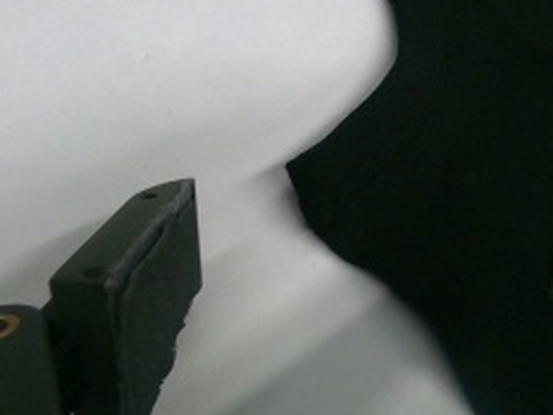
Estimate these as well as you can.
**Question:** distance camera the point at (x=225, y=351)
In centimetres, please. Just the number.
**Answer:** 11.2

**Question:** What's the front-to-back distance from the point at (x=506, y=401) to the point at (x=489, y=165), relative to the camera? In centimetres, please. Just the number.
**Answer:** 3.1

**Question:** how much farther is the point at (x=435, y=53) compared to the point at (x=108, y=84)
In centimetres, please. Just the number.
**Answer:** 2.4

